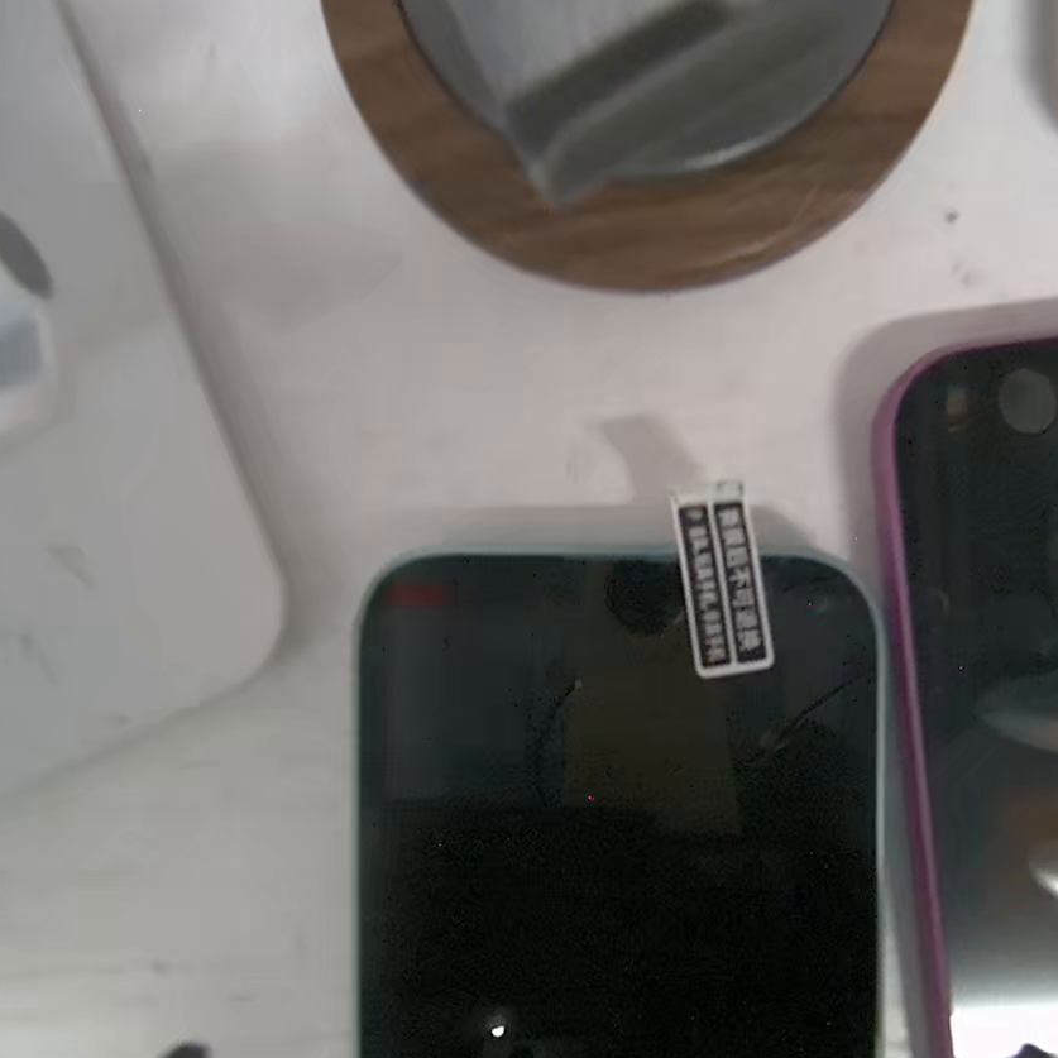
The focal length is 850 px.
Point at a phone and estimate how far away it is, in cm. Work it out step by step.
Pixel: (617, 818)
Edge pixels: (359, 958), (877, 961)
Apparent size = sqrt((877 - 359)^2 + (961 - 958)^2) = 518 px
Physical size ≈ 7.2 cm
Depth = focal length * physical size / apparent size = 850 * 7.2 / 518 = 11.8 cm
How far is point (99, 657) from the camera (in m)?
0.121
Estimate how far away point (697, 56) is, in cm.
7.4
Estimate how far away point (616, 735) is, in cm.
11.8
